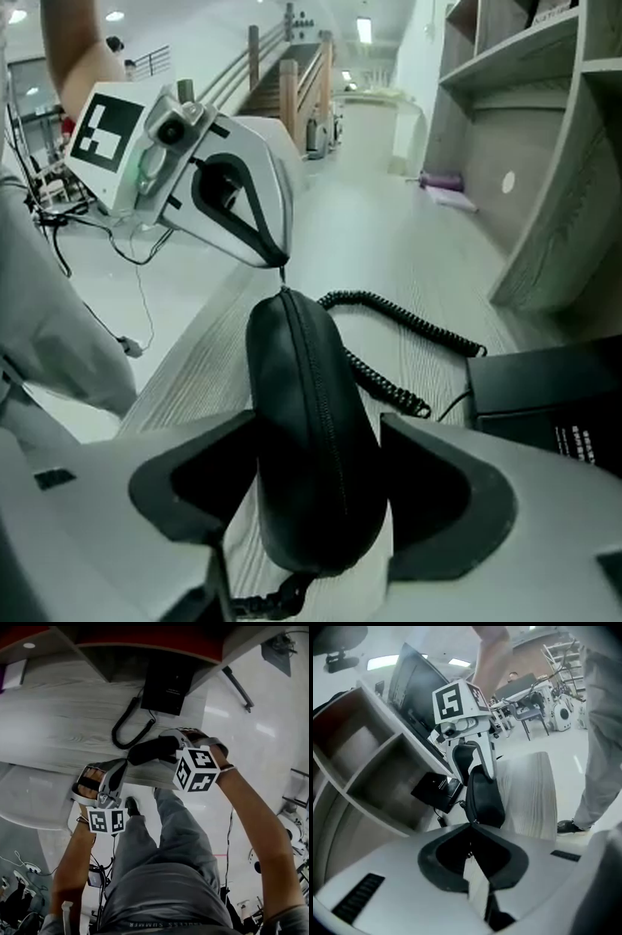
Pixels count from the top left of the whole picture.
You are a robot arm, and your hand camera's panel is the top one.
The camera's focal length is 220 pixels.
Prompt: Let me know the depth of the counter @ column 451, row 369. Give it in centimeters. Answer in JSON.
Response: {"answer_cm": 17.5}

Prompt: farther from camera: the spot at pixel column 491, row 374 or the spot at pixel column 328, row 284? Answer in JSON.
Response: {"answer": "spot at pixel column 328, row 284"}

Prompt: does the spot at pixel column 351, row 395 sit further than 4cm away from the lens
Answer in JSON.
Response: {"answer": true}

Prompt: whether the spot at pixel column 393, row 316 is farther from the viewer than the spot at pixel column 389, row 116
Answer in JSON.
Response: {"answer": false}

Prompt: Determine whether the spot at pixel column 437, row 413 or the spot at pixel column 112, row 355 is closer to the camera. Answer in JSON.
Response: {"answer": "spot at pixel column 437, row 413"}

